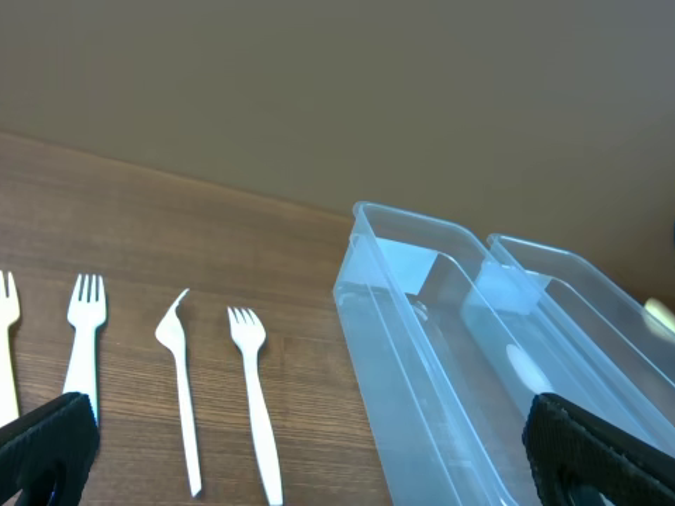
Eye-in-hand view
I want to know how far the spot at pixel [568, 308] is from the camera. (in inches) Just the number.
Answer:
20.7
I need to know which of the spot at pixel [591, 304] and the spot at pixel [159, 271] is farther from the camera.
Answer:
spot at pixel [591, 304]
how much further back is the spot at pixel [407, 24] compared to the spot at pixel [6, 451]
(in inches) Just the number.
Answer:
18.6
From this vantage point, how far off is the spot at pixel [549, 134] in inches? Just the number.
Answer:
25.2
I'm wondering how far the spot at pixel [591, 304] is from the spot at pixel [549, 134]. (in inches) Just the number.
Answer:
10.2
The spot at pixel [20, 260] — depth in inches? Just the number.
Answer:
14.0
Distance, the spot at pixel [407, 24] to the spot at pixel [568, 308] in inches? Just the number.
Answer:
14.8
